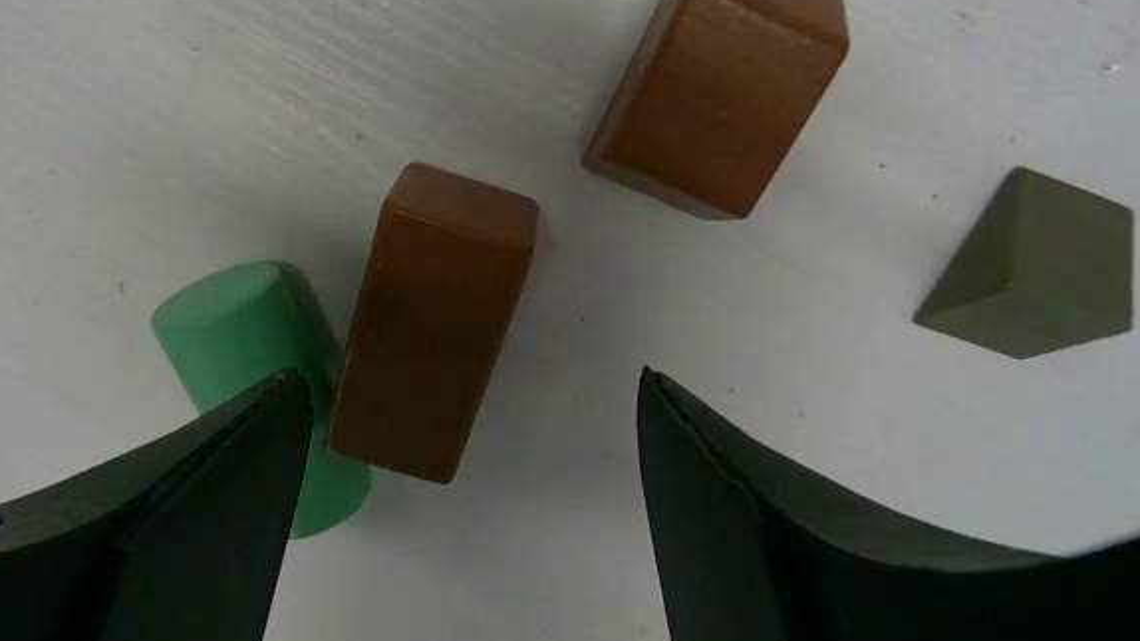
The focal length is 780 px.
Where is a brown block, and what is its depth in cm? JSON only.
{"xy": [453, 241], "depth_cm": 14.4}
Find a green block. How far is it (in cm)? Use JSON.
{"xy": [1035, 284], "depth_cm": 15.2}
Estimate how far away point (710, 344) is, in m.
0.184
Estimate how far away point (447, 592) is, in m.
0.225
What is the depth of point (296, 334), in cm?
17.0
